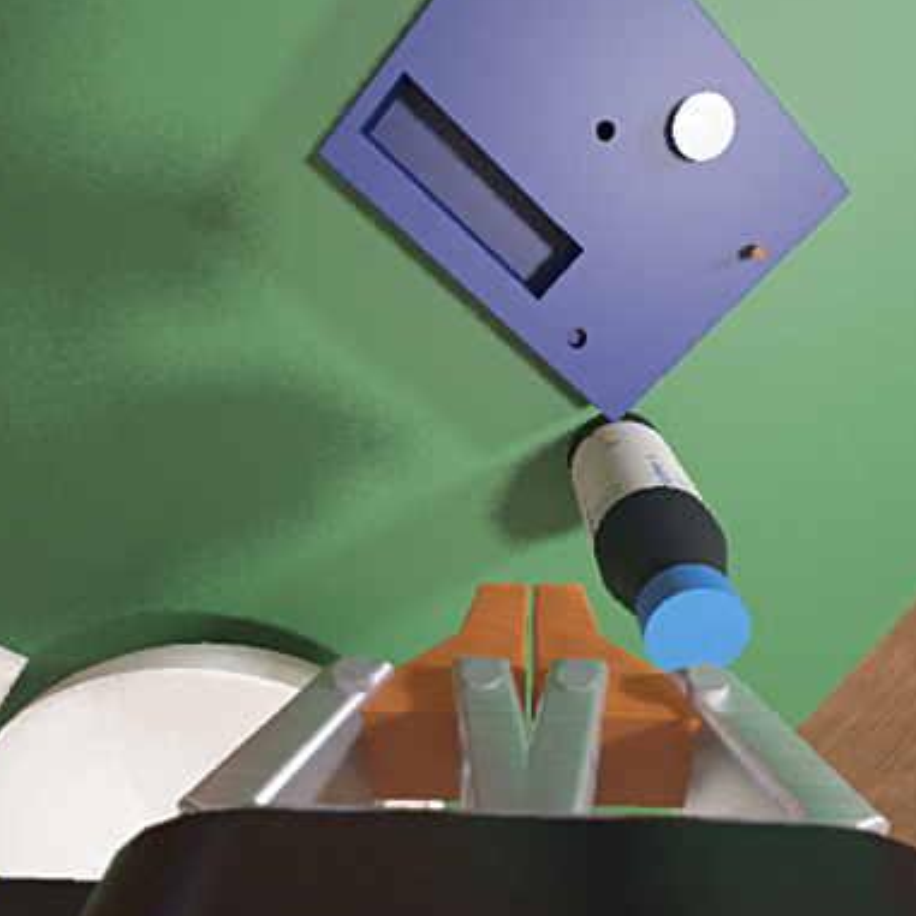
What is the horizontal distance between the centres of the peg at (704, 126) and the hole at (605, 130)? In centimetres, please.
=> 3.1 centimeters.
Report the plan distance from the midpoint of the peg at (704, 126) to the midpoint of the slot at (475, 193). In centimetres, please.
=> 7.8 centimeters.
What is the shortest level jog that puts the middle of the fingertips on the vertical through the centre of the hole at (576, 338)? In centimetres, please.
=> 3.0 centimeters.
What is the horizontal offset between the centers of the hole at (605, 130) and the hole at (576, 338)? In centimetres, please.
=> 7.0 centimeters.
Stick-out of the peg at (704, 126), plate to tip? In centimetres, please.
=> 0.7 centimeters.
